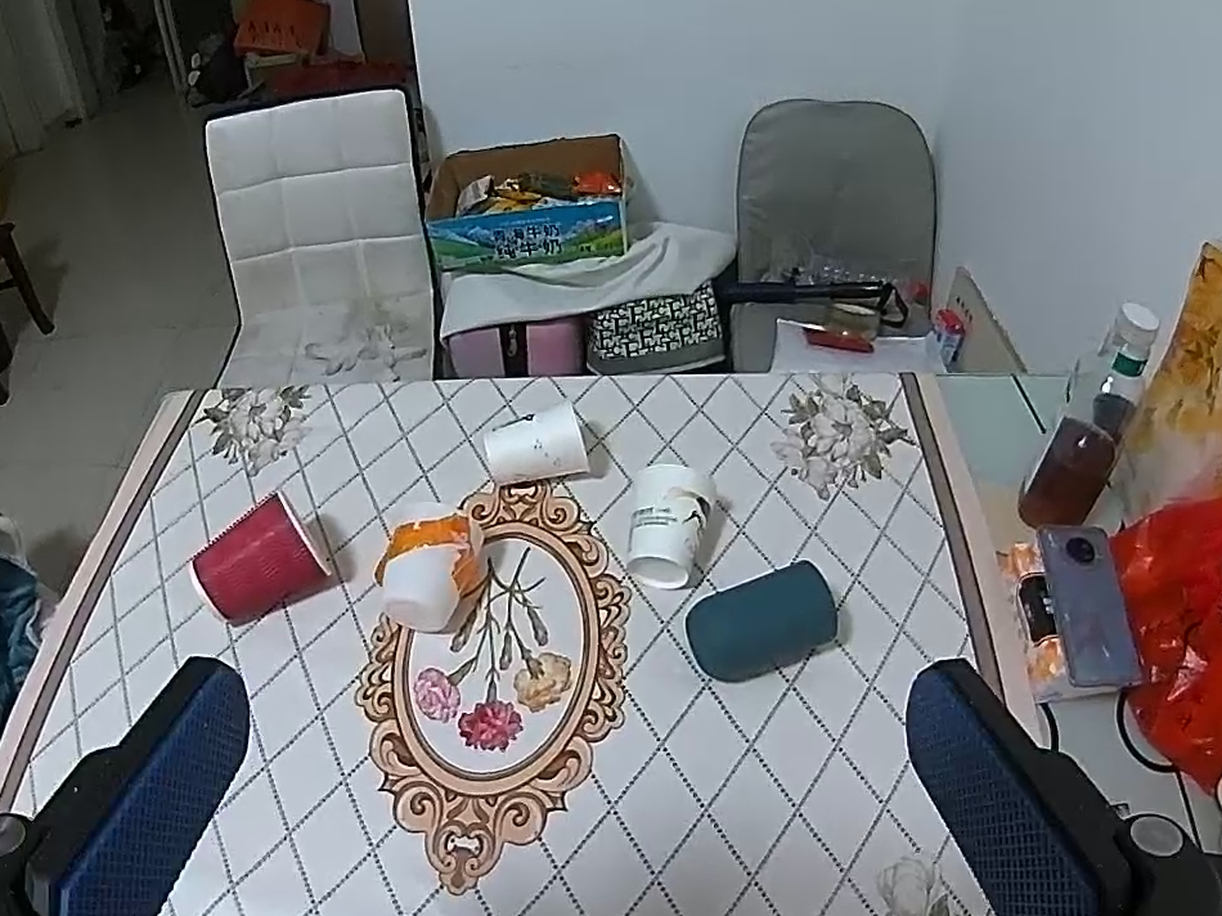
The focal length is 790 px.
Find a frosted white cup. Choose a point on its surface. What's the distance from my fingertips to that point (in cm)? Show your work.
Where the fingertips would meet: pixel (583, 654), depth ≈ 12.9 cm
Frosted white cup: pixel (672, 499), depth ≈ 67.3 cm
Ahead = object depth − fingertip depth = 67.3 − 12.9 = 54.4 cm
Right of the fingertips ≈ 8.0 cm
Down from the fingertips ≈ 1.7 cm
Distance = √(ahead² + right² + down²) = √(54.4² + 8.0² + 1.7²) = 55.0 cm
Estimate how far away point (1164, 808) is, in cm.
47.4
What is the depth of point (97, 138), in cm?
371.1
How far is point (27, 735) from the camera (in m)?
0.567
